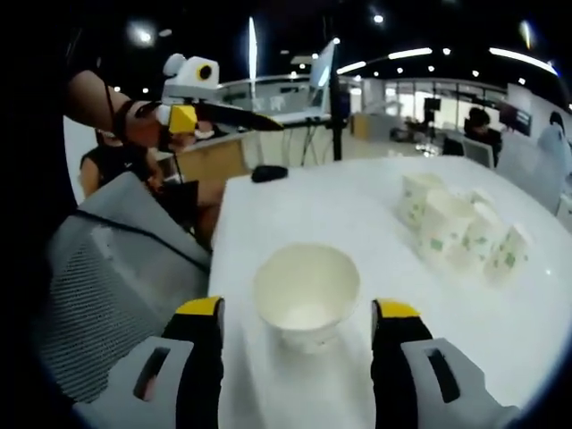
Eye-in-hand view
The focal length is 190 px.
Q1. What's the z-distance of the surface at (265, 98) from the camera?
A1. About 505.3 centimeters.

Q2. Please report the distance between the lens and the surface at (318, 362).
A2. It's 12.7 centimeters away.

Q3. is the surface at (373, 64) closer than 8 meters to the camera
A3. yes

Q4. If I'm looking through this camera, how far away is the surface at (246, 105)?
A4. Depth: 512.3 centimeters.

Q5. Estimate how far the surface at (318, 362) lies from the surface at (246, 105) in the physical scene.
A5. That's roughly 641.9 centimeters.

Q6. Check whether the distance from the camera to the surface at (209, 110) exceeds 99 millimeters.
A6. yes

